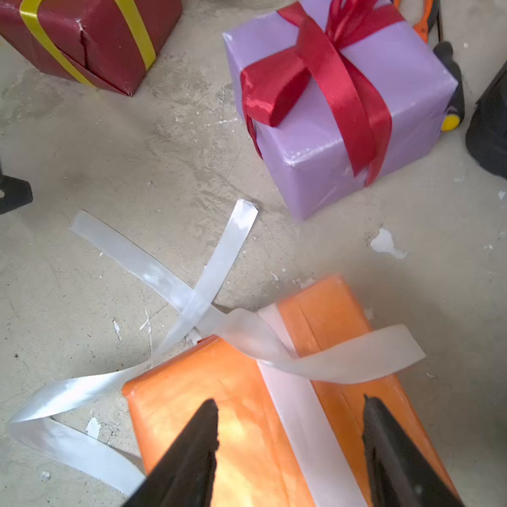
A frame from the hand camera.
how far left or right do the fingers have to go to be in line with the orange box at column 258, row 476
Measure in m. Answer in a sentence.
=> The side-to-side move that centers the gripper on the orange box at column 258, row 476 is 0.015 metres left.
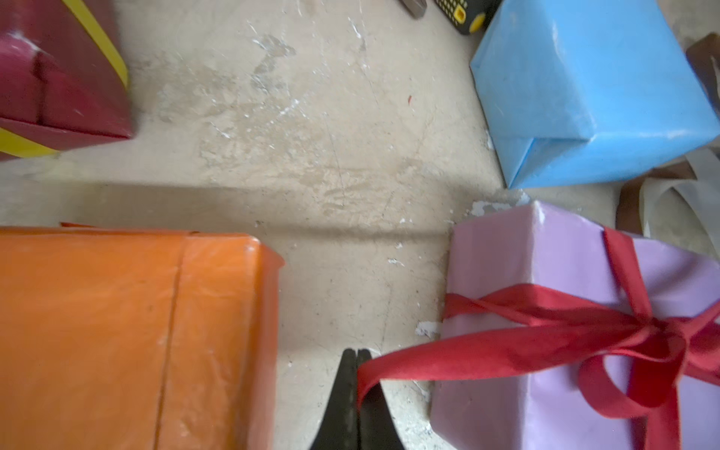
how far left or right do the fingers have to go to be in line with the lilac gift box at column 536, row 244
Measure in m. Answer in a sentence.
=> The side-to-side move that centers the gripper on the lilac gift box at column 536, row 244 is 0.093 metres right.
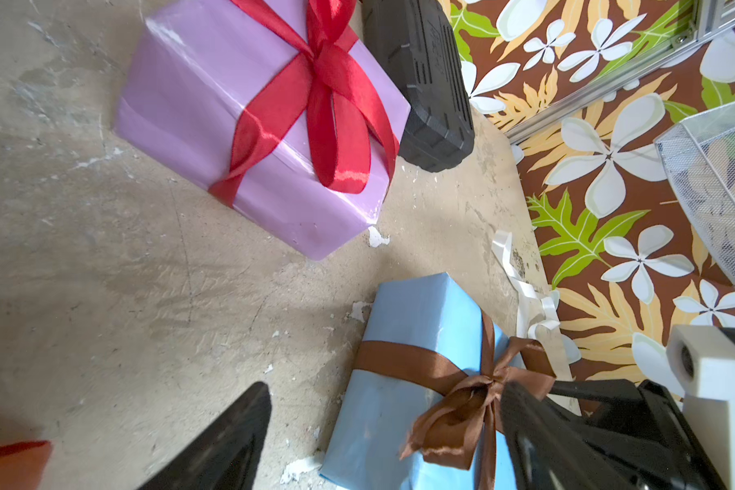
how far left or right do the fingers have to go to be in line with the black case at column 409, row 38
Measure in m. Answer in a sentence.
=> The side-to-side move that centers the gripper on the black case at column 409, row 38 is 0.021 metres right.
